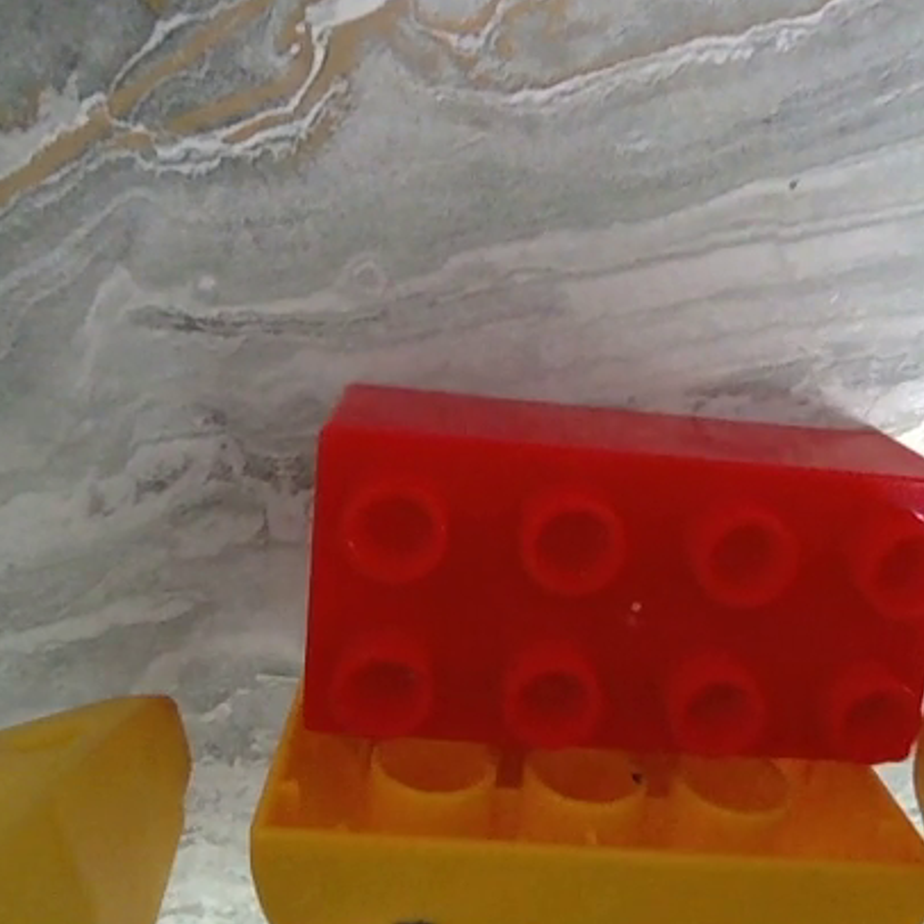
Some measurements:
The red lego at 627,590 would linger in the frame longest under a pan in which direction, left or right?
[1] right
[2] left
1
To look directly at the red lego at 627,590, should a person sharing the camera's viewpoint turn left or right?
[1] right
[2] left
1
